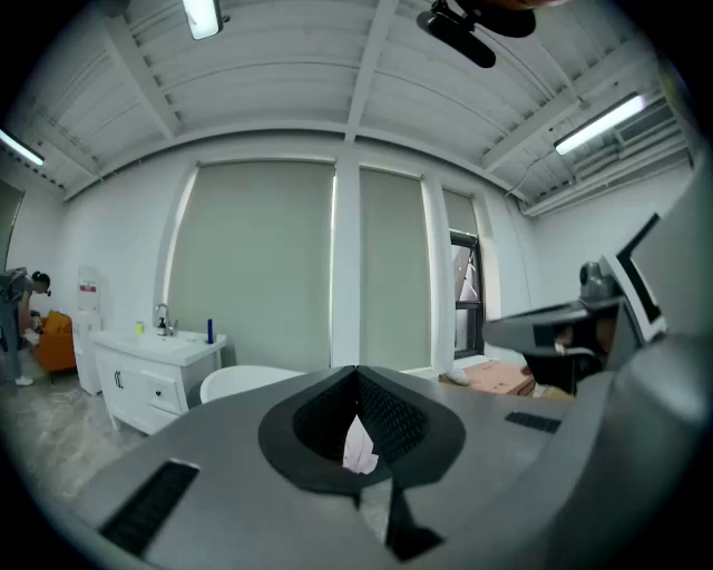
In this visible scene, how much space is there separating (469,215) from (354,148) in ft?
5.33

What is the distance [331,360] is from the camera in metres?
1.24

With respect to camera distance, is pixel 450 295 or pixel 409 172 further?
pixel 409 172

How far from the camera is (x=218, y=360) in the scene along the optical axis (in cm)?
98.2

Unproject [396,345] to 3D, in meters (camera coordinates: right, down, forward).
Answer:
(0.367, 0.552, 1.468)

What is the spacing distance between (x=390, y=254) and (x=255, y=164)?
5.563 feet

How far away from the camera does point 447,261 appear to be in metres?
1.45

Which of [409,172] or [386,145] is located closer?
[386,145]

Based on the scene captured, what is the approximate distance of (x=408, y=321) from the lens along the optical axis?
4.973 feet

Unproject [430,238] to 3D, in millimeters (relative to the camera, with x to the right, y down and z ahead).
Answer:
(767, -478, 1616)

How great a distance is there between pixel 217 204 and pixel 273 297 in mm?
1111

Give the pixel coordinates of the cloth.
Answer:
[360,444]

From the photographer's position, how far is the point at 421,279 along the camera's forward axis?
1.59 m

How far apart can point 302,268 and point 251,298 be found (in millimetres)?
499

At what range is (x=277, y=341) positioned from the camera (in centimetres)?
127.4

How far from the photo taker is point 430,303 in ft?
5.19

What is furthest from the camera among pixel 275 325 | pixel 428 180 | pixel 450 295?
pixel 428 180

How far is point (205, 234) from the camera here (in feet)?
4.03
